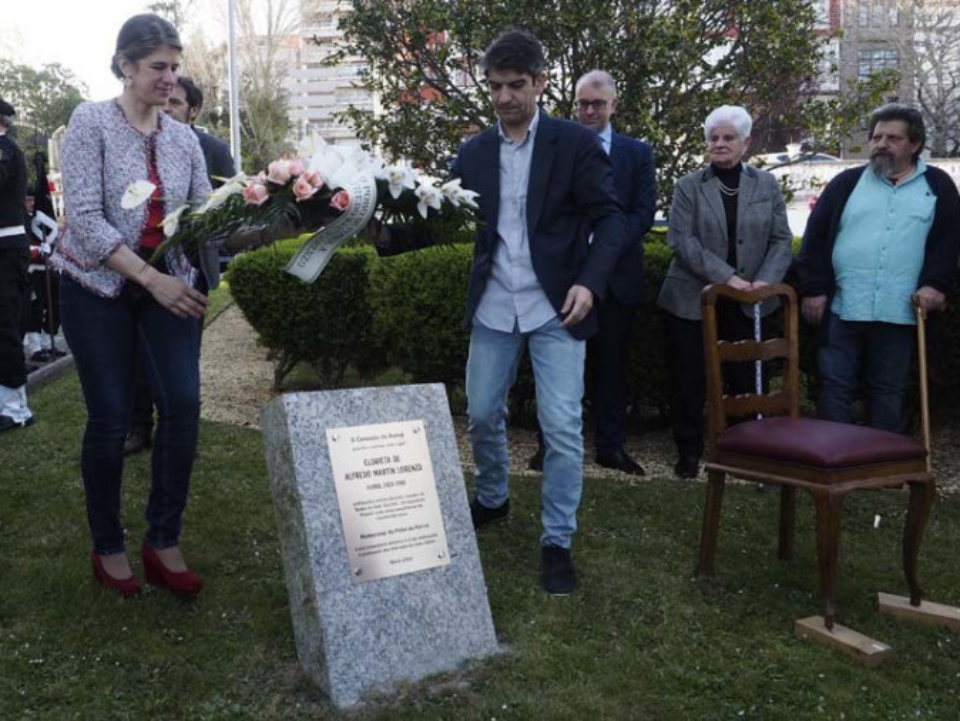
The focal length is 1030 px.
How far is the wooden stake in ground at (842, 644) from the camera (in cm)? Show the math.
Edges: (795, 620), (886, 658)
Real size ≈ 33.5 cm
Apparent size = √((886 - 795)² + (658 - 620)²) = 99 px
Depth = focal length × real size / apparent size = 1030 × 33.5 / 99 = 348.5 cm
